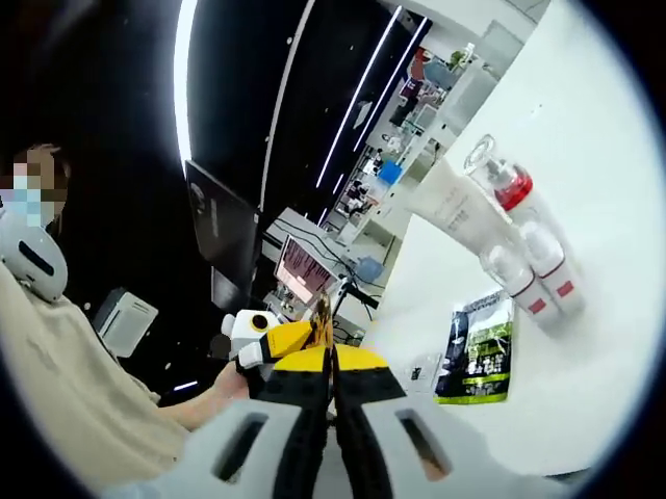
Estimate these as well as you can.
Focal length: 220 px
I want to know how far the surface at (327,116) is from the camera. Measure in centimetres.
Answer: Looks like 370.5 centimetres.
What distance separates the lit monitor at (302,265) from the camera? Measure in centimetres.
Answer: Roughly 76.3 centimetres from the viewpoint.
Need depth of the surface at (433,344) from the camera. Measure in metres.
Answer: That's 0.298 metres.
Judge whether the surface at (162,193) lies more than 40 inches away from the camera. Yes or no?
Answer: yes
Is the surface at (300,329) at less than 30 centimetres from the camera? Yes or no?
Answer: yes
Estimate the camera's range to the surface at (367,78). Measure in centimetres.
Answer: Estimated at 363.5 centimetres.
